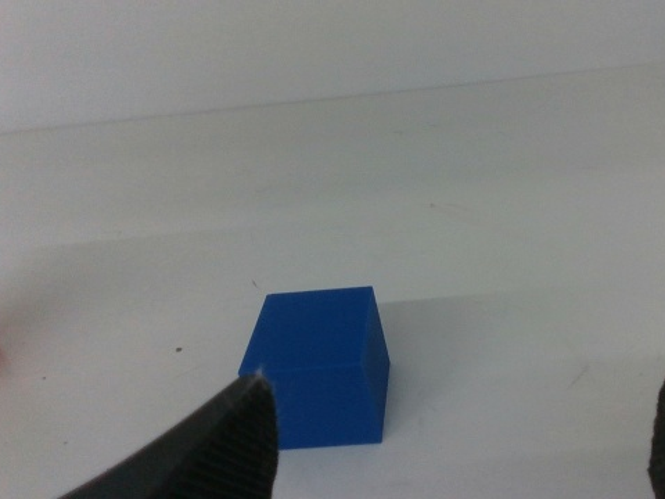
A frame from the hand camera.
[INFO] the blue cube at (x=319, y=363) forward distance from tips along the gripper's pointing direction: 12 cm
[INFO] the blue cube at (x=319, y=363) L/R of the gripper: Left
